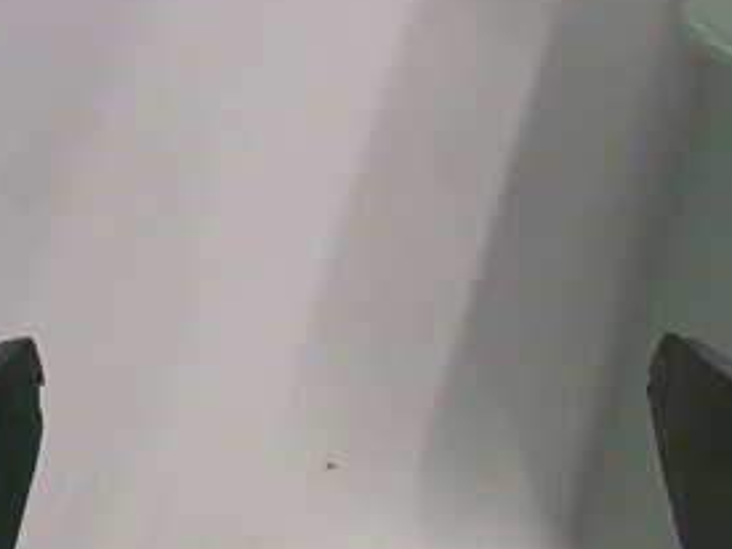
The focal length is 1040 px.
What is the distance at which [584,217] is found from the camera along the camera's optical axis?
0.379m

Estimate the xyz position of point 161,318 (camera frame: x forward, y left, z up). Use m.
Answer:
(0.330, 0.065, -0.014)

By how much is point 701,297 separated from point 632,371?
0.047m

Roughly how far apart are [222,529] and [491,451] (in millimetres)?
95

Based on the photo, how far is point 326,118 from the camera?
354mm

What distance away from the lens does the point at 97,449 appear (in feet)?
1.049

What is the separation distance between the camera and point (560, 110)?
1.253 feet

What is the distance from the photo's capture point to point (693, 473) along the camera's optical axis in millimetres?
134

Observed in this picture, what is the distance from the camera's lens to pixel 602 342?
0.376m

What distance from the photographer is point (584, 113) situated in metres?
0.384

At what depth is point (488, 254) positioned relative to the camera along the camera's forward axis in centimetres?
36.6

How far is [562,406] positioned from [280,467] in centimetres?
10.3

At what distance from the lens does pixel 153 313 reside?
33.0cm

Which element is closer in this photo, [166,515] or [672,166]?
[166,515]

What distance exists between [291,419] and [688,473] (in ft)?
0.703

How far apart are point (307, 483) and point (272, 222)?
0.086m

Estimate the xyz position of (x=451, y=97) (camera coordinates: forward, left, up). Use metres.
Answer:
(0.369, -0.030, 0.063)

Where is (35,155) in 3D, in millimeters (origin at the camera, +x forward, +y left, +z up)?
(324, 103, 37)

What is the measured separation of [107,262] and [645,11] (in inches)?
8.82
